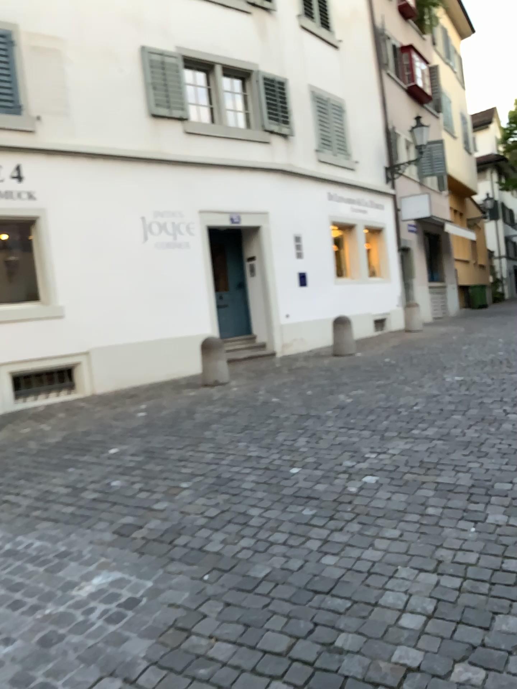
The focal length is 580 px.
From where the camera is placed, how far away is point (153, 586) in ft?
8.74

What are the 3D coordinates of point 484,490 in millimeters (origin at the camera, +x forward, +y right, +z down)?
(3338, 1304, 877)

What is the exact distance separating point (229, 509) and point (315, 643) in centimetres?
138

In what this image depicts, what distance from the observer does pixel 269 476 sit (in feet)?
12.9

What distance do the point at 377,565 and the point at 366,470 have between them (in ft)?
4.03

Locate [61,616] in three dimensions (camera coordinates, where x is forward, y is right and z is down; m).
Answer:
(2.51, -0.84, 1.21)

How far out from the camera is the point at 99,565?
2.94 meters

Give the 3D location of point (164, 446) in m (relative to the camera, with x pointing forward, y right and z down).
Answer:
(4.91, -0.79, 0.93)

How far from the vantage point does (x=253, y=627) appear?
2.27m

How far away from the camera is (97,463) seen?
466 centimetres

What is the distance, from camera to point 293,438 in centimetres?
477

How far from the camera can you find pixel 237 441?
191 inches

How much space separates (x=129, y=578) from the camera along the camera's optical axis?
277 cm

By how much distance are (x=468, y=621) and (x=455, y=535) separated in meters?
0.70

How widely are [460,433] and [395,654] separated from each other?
2.65 metres

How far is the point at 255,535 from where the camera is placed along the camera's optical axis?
10.0 feet
